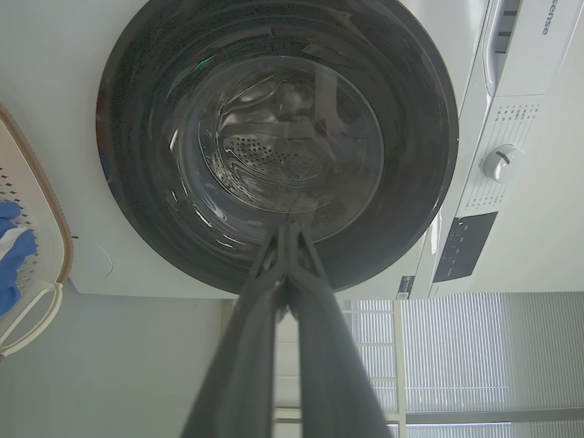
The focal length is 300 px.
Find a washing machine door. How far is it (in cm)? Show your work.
Position in the image: (429, 152)
Edges: (98, 146), (457, 146)
Size in the image = 457 - 98 = 359 px
Actual size: about 49.4 cm
Distance from the camera = focal length * actual size / size in the image = 300 * 49.4 / 359 = 41.3 cm
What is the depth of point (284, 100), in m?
0.446
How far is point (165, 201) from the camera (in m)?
0.462
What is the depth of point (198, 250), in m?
0.505
